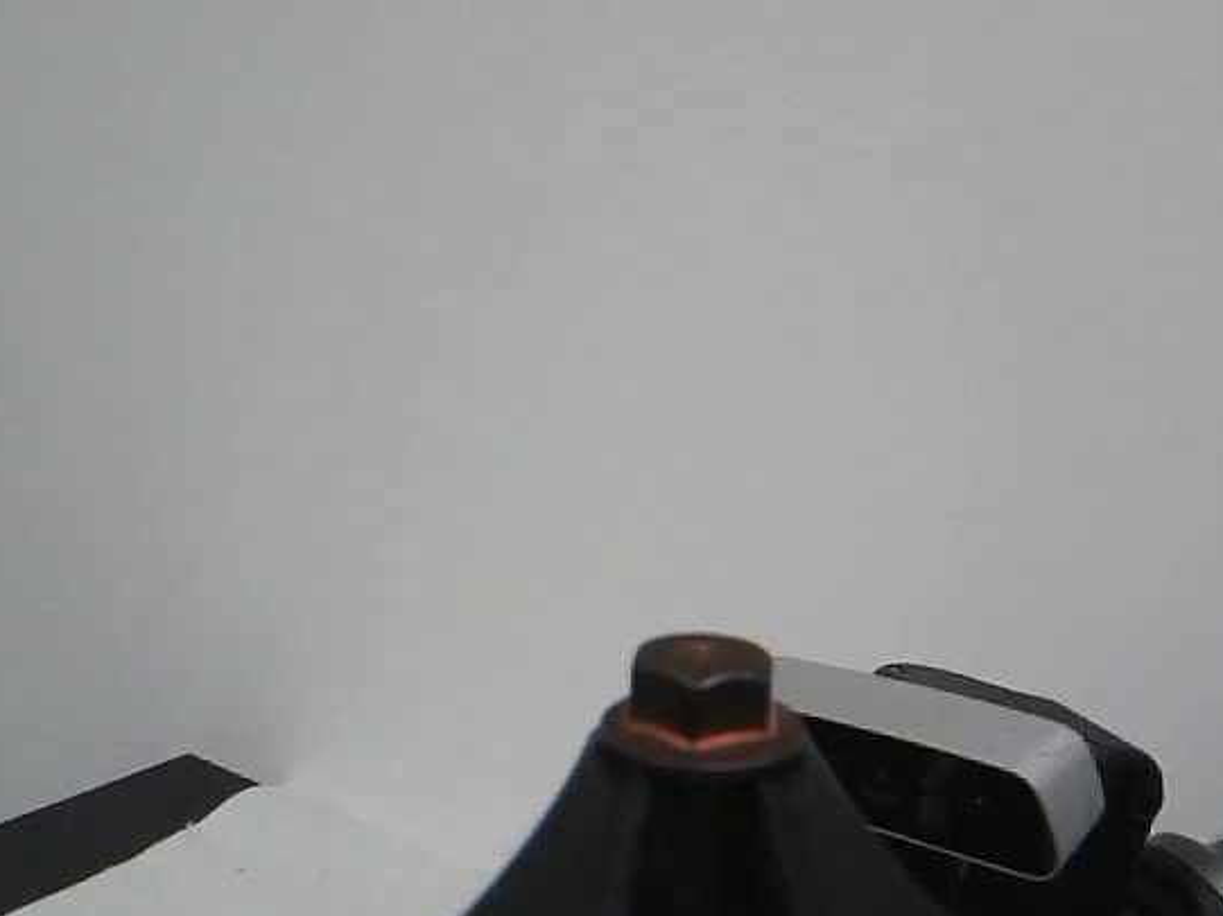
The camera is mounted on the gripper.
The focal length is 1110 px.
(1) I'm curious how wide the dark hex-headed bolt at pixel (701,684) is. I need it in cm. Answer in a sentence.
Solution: Edge to edge, the dark hex-headed bolt at pixel (701,684) spans 1.3 cm.
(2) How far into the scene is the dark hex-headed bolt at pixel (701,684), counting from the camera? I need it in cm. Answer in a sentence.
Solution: From the viewpoint of this photo, the dark hex-headed bolt at pixel (701,684) is 10.3 cm away.
